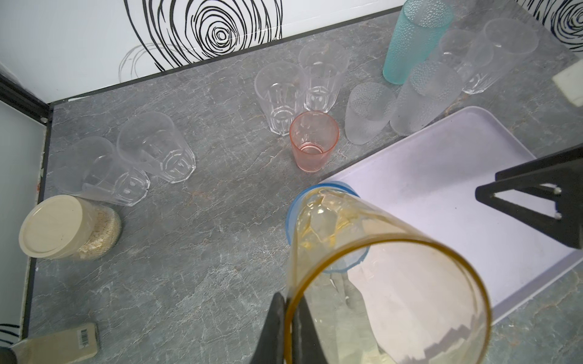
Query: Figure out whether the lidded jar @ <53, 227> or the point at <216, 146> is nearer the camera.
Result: The lidded jar @ <53, 227>, I think.
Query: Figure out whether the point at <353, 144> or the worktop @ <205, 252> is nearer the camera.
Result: The worktop @ <205, 252>, I think.
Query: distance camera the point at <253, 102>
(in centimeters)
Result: That's 42.8 cm.
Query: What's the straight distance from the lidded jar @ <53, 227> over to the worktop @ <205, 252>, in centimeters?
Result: I'd say 19.5 cm.
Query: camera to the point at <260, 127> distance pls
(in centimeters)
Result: 40.6 cm or so.
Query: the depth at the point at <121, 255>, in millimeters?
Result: The camera is 328 mm from the point at <121, 255>.
